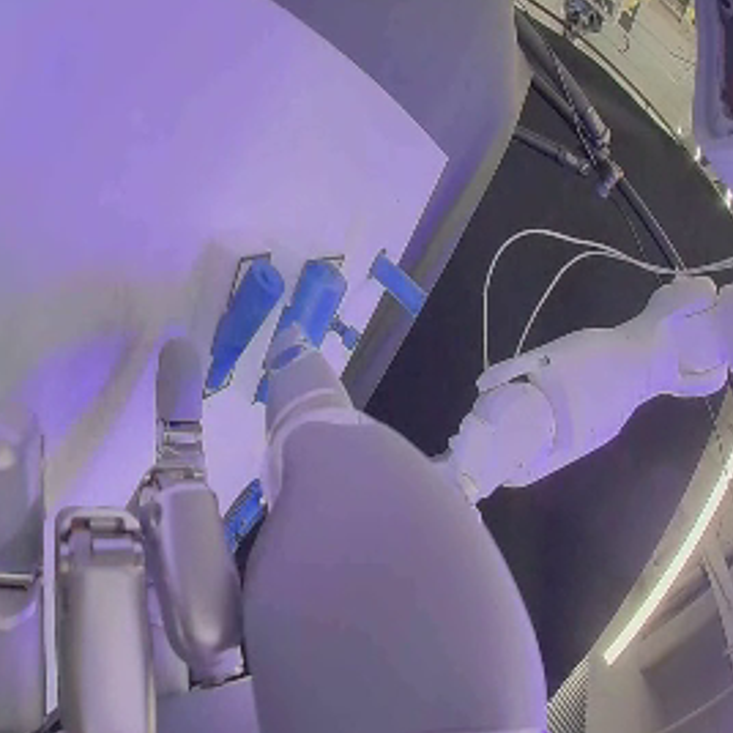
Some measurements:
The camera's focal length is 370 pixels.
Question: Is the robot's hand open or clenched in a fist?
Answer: Open

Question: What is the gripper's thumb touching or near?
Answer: The thumb's tip is at one of the blue parts, either touching it or just in front of it.

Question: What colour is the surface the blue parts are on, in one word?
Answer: Purple

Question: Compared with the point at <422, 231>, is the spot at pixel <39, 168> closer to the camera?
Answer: yes

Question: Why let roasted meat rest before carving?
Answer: Resting lets the juices settle back through the meat, so less runs out when it is cut.

